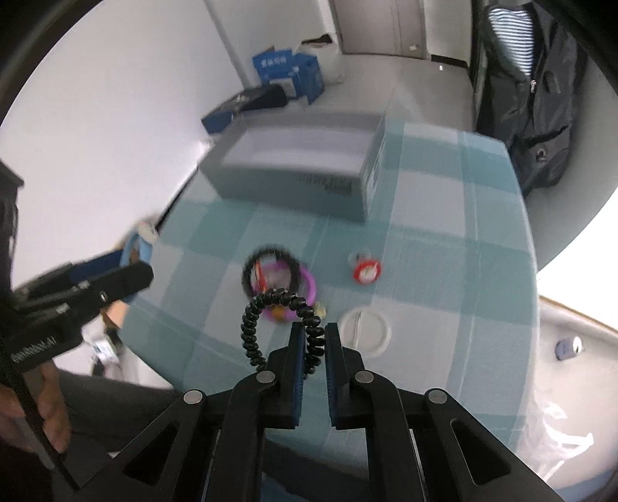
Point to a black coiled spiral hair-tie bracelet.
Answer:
[251, 328]

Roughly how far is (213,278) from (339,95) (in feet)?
4.609

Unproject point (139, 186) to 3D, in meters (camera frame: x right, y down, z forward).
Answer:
(-0.717, -0.333, 0.734)

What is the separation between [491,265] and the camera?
0.167 meters

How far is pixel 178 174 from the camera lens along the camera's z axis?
0.886 metres

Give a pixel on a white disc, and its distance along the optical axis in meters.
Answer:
(365, 331), 0.173 meters

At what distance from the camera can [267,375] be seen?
7.4 cm

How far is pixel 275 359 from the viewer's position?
86 mm

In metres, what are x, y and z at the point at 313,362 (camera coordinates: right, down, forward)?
(-0.001, 0.048, 0.115)

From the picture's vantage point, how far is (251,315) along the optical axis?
135mm

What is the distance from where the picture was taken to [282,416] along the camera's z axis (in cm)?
5.9

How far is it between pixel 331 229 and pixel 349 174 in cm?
6.6

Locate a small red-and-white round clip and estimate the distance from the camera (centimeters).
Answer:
[367,271], 18.2 centimeters

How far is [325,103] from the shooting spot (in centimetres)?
112.2

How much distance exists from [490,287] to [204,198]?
0.336m

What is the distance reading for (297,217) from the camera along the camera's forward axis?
0.768 ft

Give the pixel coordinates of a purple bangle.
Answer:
[309,284]

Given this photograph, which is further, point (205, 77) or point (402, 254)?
point (205, 77)

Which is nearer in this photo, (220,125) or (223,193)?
(223,193)

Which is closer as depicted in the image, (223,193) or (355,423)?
(355,423)

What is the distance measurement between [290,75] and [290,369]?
4.610 feet
